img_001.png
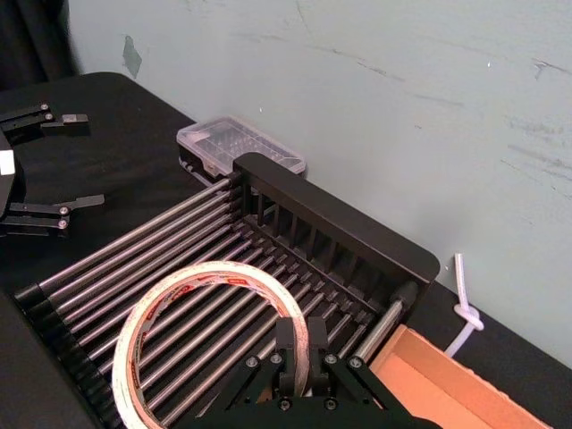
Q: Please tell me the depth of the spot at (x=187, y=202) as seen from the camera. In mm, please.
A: 316
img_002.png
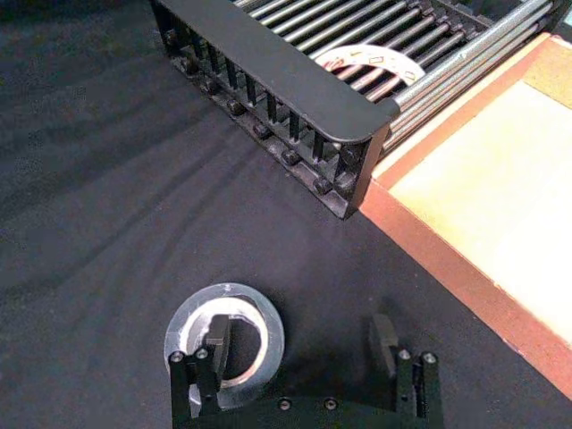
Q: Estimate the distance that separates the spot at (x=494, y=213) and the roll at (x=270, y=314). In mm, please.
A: 163
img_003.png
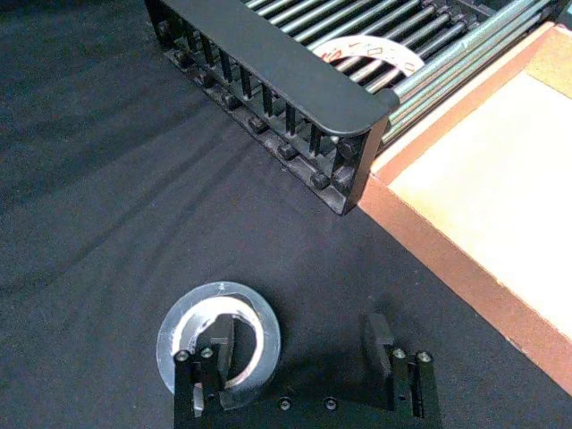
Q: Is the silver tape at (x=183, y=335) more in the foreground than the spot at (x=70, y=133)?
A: yes
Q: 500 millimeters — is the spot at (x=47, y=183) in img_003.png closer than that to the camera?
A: yes
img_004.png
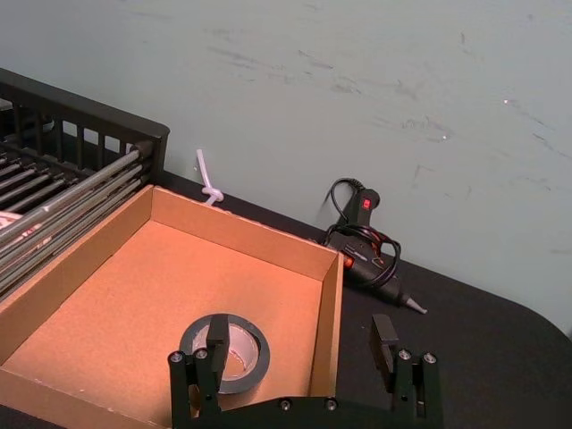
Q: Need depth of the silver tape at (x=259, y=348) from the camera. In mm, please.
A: 238
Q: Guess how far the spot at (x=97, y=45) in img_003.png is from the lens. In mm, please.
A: 310
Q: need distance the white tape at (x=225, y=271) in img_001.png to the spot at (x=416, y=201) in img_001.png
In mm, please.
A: 234
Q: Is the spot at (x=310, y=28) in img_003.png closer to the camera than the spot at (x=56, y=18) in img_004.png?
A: yes
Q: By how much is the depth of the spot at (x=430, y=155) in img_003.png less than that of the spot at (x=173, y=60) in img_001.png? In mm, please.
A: 301
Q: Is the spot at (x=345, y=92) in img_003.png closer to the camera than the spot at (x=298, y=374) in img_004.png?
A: yes
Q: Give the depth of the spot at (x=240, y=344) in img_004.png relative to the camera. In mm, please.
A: 249
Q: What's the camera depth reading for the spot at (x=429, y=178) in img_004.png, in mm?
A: 393
